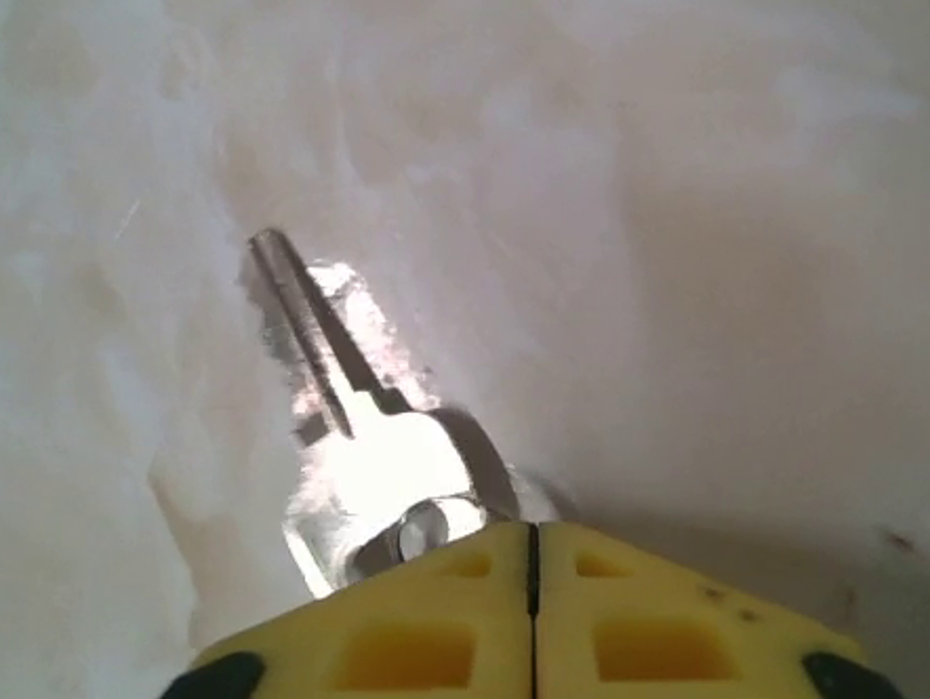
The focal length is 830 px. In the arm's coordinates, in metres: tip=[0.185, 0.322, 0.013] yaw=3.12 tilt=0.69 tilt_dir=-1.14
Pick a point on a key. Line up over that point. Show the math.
Key: at (350, 396)
Where the gripper would land: (544, 562)
Offset right in the picture: about -0.025 m
Offset up in the picture: about 0.018 m
Picture right, in the arm's axes = (cos(yaw), sin(yaw)) = (cos(3.12), sin(3.12)) = (-1.000, 0.022)
Picture up, in the arm's axes = (-sin(yaw), cos(yaw)) = (-0.022, -1.000)
Move = offset right * picture right + offset up * picture up = -0.025 * (-1.000, 0.022) + 0.018 * (-0.022, -1.000) = (0.025, -0.019) m
Target = tip + move = (0.185, 0.322) + (0.025, -0.019) = (0.210, 0.303) m
Distance to move = sqrt(0.025^2 + (-0.019)^2) = 0.031 m
Lined up to begin with (within 0.02 m)? 0.031 >= 0.02, so no
